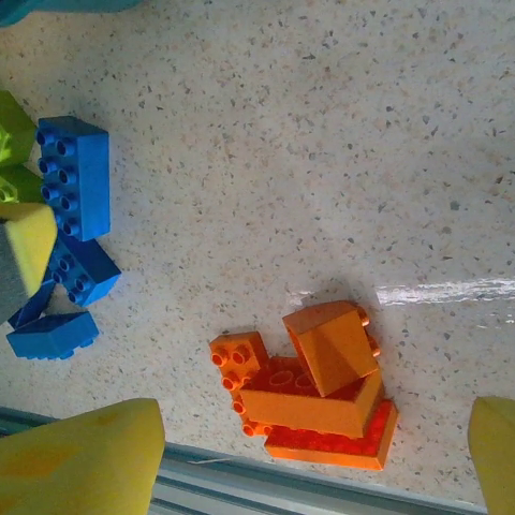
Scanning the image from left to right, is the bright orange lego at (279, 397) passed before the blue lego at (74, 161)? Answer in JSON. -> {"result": "no"}
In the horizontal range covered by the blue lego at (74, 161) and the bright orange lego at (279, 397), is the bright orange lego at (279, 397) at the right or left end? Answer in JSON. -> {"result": "right"}
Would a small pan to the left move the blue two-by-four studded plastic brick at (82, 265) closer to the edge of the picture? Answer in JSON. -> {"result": "no"}
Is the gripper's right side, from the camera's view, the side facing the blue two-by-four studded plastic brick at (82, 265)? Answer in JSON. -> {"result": "no"}
